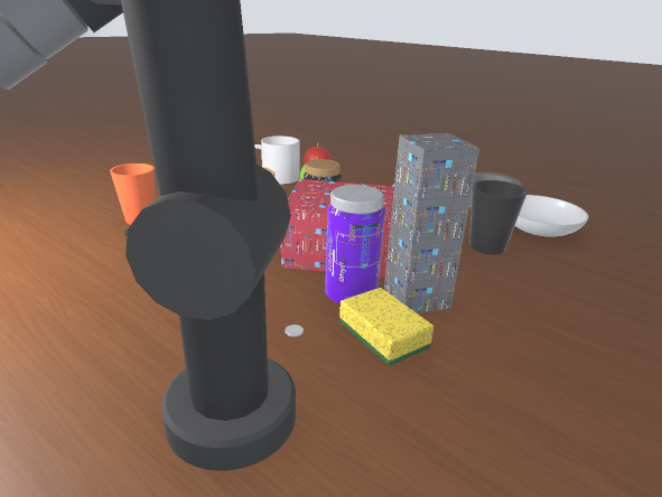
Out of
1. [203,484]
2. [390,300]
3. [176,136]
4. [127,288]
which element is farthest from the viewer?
[127,288]

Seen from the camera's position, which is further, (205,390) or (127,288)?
(127,288)

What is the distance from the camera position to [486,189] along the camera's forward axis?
0.793 m

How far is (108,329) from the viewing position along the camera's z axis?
0.564 m

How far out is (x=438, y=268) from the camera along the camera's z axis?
59.3 cm

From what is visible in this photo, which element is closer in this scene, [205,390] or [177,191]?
[177,191]

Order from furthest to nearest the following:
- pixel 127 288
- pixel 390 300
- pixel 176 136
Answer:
pixel 127 288 → pixel 390 300 → pixel 176 136

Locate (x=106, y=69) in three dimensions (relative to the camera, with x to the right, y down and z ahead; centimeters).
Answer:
(-119.2, -95.1, 257.8)

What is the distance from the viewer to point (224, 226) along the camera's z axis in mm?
302

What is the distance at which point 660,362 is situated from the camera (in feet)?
1.789

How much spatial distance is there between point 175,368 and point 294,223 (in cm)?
26.0

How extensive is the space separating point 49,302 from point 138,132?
91.2 centimetres

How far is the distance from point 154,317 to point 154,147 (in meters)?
0.334

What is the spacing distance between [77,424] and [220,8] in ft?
1.239

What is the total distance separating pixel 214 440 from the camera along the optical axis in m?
0.383

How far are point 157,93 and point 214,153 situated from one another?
1.85 inches

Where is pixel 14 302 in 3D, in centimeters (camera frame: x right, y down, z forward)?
(-40.1, 6.9, 60.7)

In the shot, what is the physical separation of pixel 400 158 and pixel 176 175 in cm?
33.0

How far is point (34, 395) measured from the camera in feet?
1.531

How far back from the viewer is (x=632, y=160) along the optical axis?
1316mm

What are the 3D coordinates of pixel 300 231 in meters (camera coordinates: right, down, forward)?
(-0.043, -0.024, 0.680)

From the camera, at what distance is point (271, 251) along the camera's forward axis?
1.166 ft
